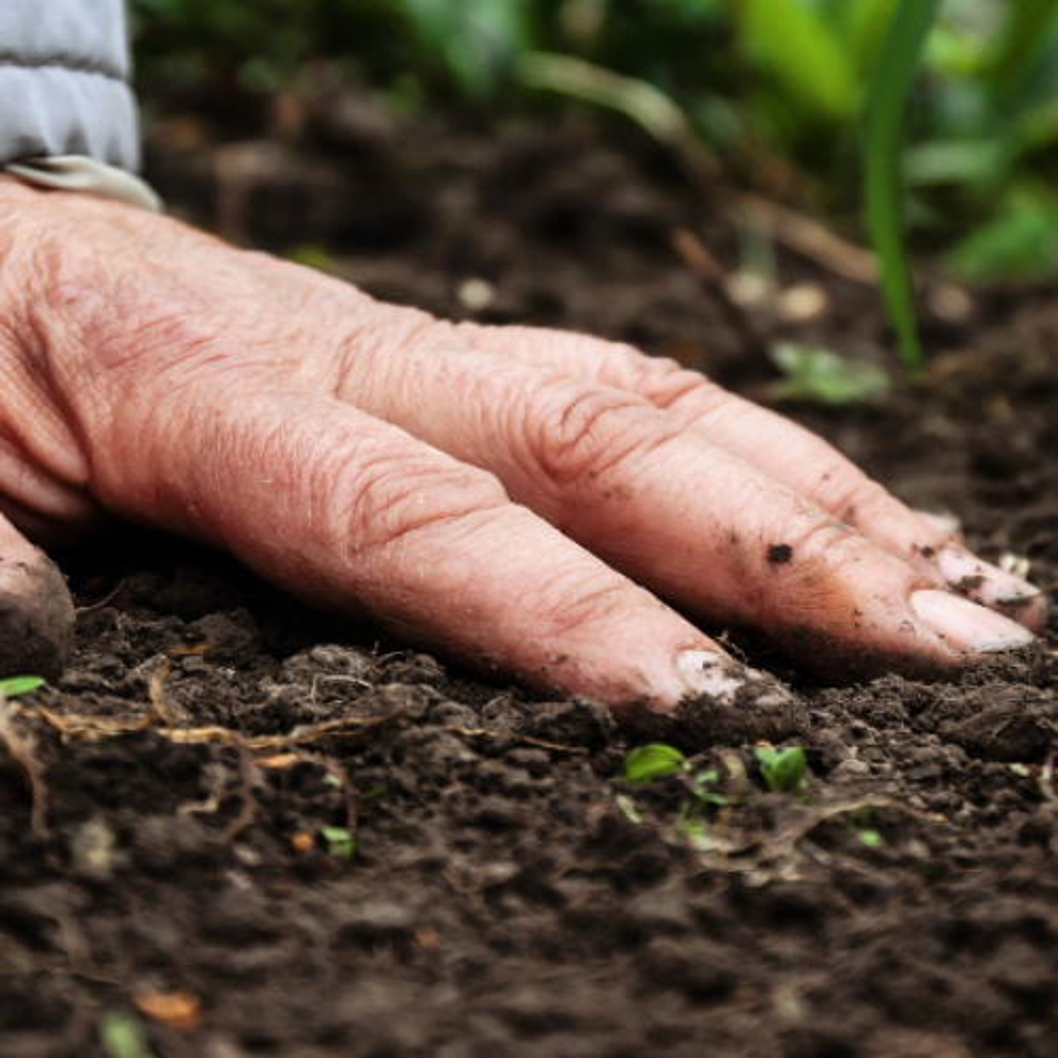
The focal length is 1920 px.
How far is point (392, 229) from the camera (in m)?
0.389
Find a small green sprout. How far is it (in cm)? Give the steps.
Pixel: (826, 377)
Edges: (775, 365), (887, 388)
Size in pixels = sqrt((887 - 775)^2 + (388 - 365)^2) = 114 px
Real size: about 2.0 cm
Depth = focal length * real size / size in pixels = 1920 * 2.0 / 114 = 33.7 cm
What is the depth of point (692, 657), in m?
0.196
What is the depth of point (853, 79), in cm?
44.7
